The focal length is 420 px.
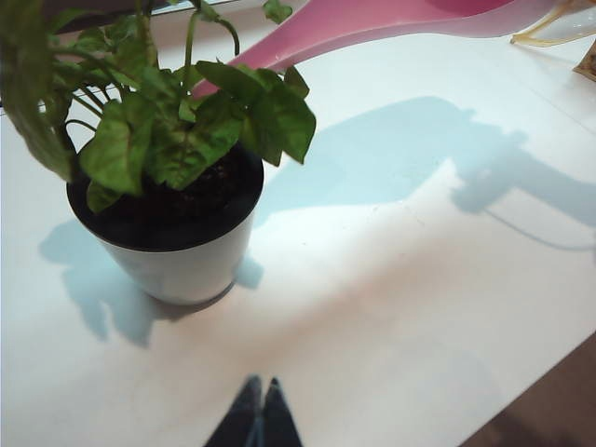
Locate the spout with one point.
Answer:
[372,23]

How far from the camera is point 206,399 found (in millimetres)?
328

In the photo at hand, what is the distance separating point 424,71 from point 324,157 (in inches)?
10.42

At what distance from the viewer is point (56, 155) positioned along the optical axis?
6.50 inches

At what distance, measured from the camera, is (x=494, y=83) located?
2.144ft

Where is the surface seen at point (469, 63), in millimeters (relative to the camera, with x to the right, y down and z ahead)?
(263, -259, 682)

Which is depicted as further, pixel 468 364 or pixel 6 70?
pixel 468 364

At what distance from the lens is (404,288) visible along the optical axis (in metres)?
0.409

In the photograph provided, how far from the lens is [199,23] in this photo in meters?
0.670

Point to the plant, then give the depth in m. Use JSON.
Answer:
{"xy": [169, 139], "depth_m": 0.216}

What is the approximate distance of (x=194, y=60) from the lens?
0.606m

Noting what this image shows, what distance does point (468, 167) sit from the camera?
1.728 feet

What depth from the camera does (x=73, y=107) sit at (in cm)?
52.1

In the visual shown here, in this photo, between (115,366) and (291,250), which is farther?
(291,250)

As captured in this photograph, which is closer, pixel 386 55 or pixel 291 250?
pixel 291 250

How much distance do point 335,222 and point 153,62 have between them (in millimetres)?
261

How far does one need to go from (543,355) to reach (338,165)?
285mm

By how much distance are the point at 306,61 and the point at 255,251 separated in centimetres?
35.4

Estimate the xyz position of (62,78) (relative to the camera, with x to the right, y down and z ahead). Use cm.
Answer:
(-12.7, -7.6, 22.1)
